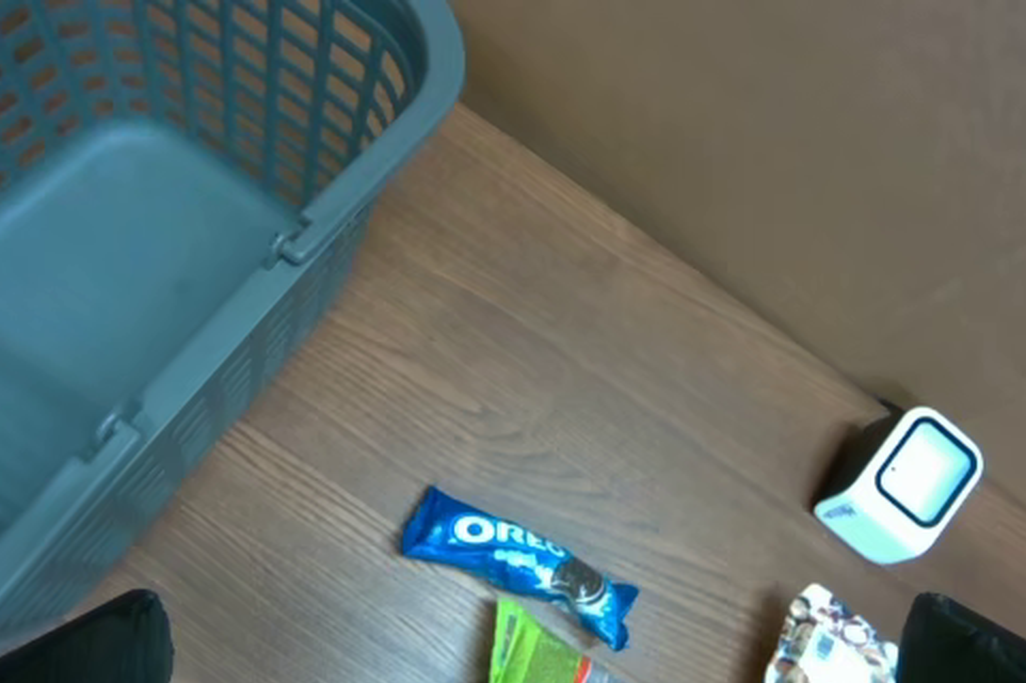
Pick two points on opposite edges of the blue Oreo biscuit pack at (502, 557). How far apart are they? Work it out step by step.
Real size ~ 17.8 cm
Endpoints: (413, 517), (624, 614)
Apparent size = sqrt((624 - 413)**2 + (614 - 517)**2) = 232 px
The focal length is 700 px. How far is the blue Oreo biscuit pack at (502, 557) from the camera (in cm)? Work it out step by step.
Depth = focal length * real size / apparent size = 700 * 17.8 / 232 = 53.7 cm
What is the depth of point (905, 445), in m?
0.613
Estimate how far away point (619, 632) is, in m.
0.529
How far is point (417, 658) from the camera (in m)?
0.515
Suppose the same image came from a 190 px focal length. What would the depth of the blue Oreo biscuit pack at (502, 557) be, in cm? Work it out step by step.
Depth = focal length * real size / apparent size = 190 * 17.8 / 232 = 14.6 cm
